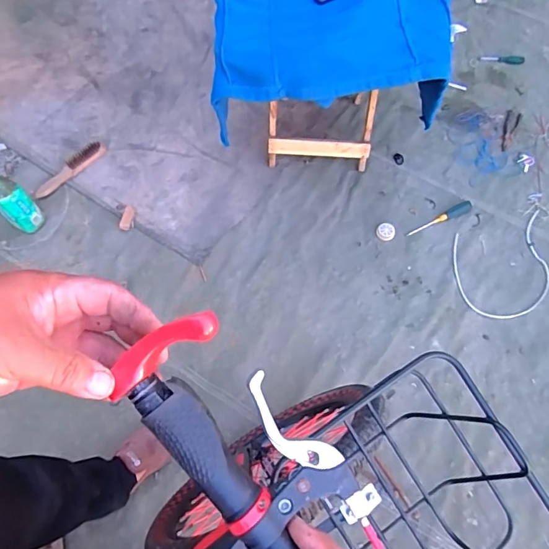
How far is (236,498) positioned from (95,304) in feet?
0.502

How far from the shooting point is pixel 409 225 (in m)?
1.314

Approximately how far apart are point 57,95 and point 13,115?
0.527ft

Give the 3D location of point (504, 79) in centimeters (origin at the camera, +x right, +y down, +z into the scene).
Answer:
(73.6, -62.7, 146.0)

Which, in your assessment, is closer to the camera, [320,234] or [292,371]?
[292,371]

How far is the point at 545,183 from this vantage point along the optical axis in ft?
4.352

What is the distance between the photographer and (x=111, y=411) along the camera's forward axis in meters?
1.147

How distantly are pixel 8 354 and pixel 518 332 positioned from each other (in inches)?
47.93

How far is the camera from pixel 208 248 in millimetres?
1333

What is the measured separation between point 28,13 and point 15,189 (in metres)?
0.860

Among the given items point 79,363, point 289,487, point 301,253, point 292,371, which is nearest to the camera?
point 79,363

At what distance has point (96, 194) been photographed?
143.0 cm

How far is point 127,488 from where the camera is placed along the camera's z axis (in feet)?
3.304

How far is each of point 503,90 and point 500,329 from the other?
78.4cm

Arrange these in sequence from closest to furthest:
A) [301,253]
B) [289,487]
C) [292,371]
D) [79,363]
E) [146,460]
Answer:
1. [79,363]
2. [289,487]
3. [146,460]
4. [292,371]
5. [301,253]

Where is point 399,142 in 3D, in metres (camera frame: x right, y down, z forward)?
(0.391, -0.412, 1.418)

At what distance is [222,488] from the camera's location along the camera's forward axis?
284 mm

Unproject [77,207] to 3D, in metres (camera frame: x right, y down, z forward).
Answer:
(-0.616, -0.208, 1.424)

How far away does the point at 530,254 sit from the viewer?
126.2 centimetres

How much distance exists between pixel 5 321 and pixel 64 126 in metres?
1.483

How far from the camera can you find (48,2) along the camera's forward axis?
171.9cm

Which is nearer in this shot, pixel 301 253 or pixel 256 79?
pixel 256 79

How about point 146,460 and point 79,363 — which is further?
point 146,460
